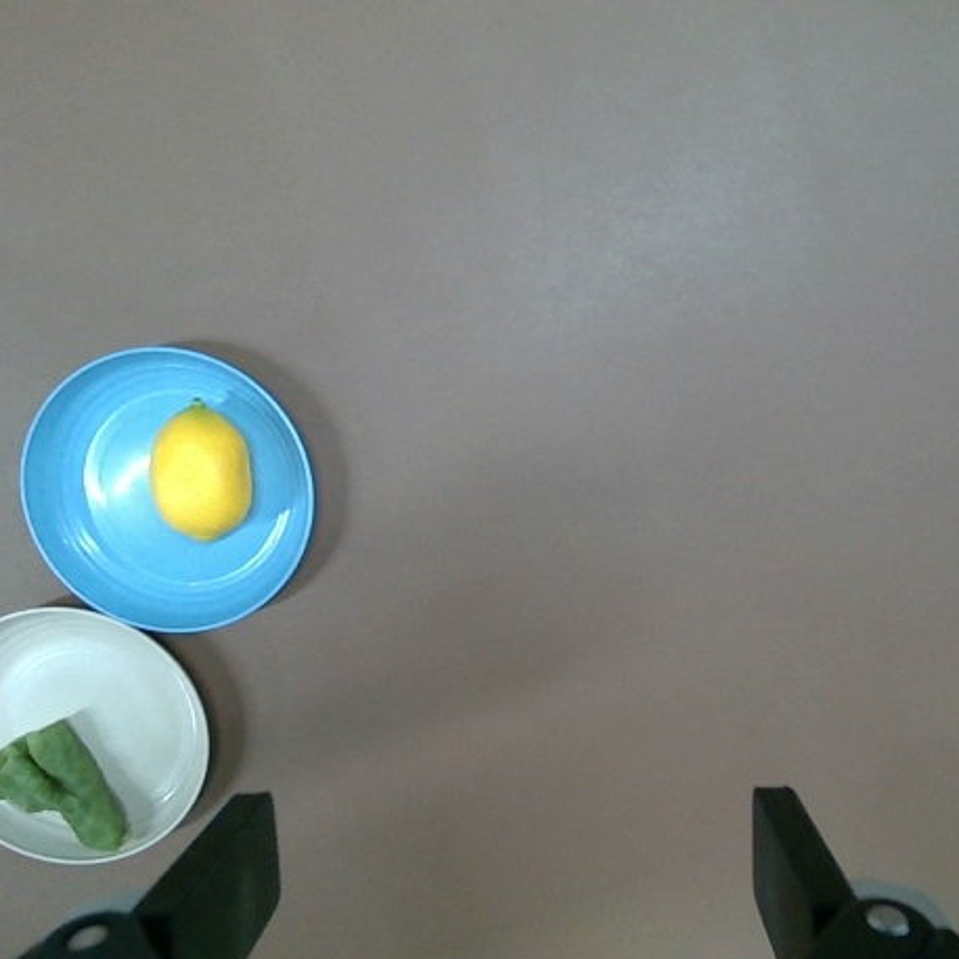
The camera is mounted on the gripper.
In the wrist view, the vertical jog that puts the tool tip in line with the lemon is 1.6 inches up.
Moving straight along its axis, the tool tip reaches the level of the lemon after 14.1 inches.
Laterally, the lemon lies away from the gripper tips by 8.7 inches left.
